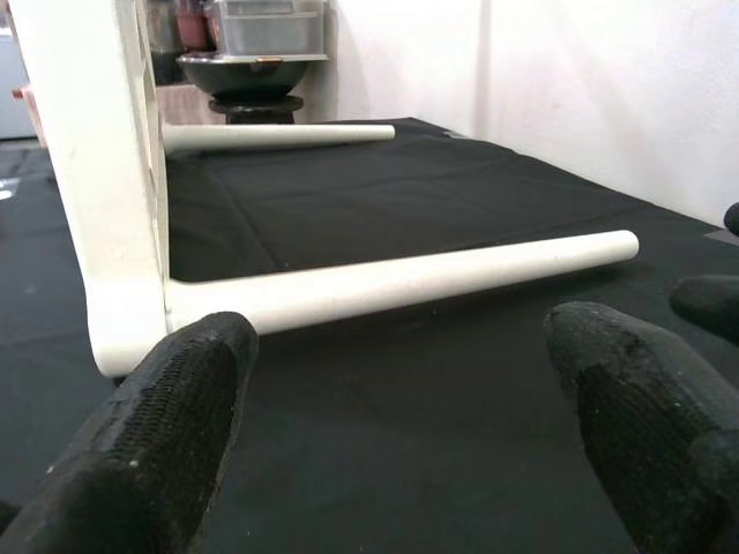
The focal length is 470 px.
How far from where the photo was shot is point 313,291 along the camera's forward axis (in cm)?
27.5

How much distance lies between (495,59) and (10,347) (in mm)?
787

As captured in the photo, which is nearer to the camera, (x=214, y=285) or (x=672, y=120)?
(x=214, y=285)

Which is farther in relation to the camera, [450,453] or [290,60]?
[290,60]

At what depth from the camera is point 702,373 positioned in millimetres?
67

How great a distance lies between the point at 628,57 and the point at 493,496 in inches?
23.44

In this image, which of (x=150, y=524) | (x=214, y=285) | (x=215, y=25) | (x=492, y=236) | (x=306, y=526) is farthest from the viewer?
(x=215, y=25)

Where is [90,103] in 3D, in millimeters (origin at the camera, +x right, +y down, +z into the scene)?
(-123, -75, 204)

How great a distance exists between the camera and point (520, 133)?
78.6 cm

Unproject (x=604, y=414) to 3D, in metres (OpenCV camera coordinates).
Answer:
(0.038, 0.023, 0.076)

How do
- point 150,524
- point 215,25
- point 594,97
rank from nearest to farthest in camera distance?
point 150,524
point 594,97
point 215,25

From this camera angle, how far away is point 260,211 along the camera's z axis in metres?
0.507

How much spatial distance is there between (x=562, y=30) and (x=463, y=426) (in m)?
0.647

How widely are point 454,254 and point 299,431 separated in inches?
5.90

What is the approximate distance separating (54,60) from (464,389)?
0.249 metres

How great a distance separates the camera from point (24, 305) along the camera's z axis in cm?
32.1

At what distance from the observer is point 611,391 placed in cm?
7.5

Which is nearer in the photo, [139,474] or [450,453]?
[139,474]

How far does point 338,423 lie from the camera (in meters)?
0.237

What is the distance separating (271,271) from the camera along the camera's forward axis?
38.4 centimetres

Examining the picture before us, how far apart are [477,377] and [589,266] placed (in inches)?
6.10

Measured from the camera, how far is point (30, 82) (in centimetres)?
19.7

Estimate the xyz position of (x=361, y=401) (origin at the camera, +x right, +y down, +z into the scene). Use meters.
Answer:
(-0.006, 0.067, 0.251)
